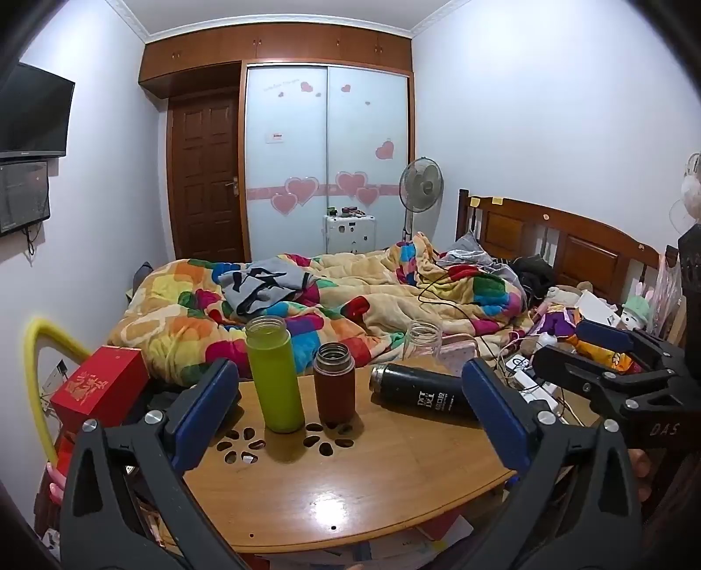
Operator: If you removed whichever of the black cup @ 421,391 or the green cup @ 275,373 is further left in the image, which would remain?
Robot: the black cup
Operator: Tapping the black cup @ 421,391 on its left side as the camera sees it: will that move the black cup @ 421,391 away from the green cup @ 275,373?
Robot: yes
